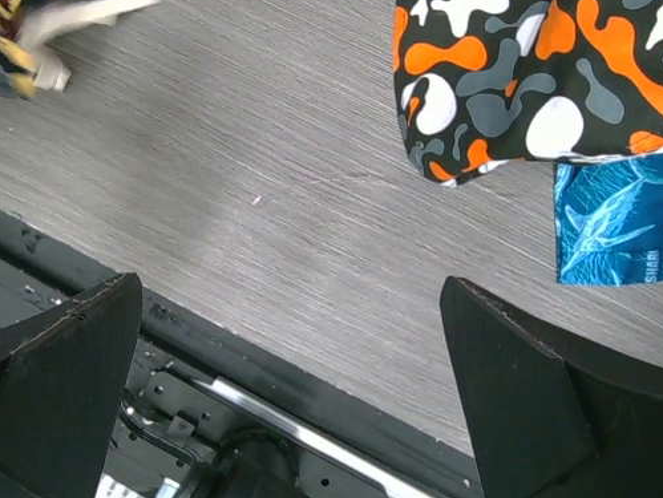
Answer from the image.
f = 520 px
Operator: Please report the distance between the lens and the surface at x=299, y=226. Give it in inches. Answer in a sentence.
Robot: The camera is separated from the surface at x=299, y=226 by 15.3 inches.
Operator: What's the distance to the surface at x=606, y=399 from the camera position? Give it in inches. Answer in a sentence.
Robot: From the viewpoint of this photo, the surface at x=606, y=399 is 2.9 inches away.
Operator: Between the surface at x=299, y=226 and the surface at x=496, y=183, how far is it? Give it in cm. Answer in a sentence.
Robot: The real-world distance between the surface at x=496, y=183 and the surface at x=299, y=226 is approximately 15.0 centimetres.
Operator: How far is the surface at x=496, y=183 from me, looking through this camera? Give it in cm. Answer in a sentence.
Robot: Looking through the camera, the surface at x=496, y=183 is about 39.3 centimetres away.
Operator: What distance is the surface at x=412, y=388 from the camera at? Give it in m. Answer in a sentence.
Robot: The range from the camera to the surface at x=412, y=388 is 0.401 metres.
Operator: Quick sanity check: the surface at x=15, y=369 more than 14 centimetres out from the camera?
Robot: nope
